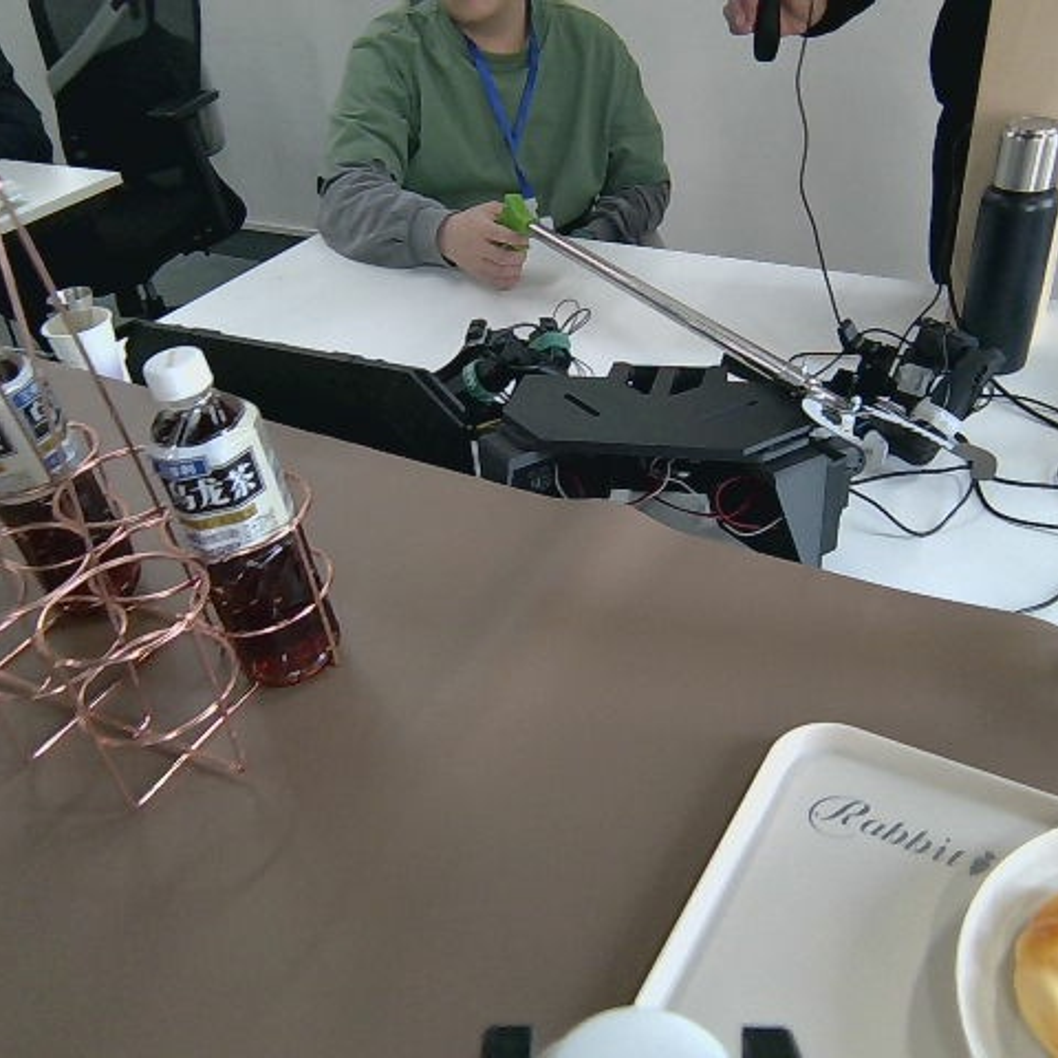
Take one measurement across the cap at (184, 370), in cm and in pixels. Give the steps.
True span ~ 3.0 cm
Edge pixels: (149, 385), (206, 362)
Span in the image = sqrt((206 - 149)**2 + (385 - 362)**2) = 61 px
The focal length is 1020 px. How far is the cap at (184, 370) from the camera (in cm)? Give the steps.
Depth = focal length * true span / span in the image = 1020 * 3.0 / 61 = 50.2 cm
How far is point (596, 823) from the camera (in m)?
0.530
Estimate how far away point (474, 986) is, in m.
0.466
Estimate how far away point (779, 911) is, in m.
0.479
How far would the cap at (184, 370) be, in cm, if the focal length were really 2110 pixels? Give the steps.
Depth = focal length * true span / span in the image = 2110 * 3.0 / 61 = 103.8 cm
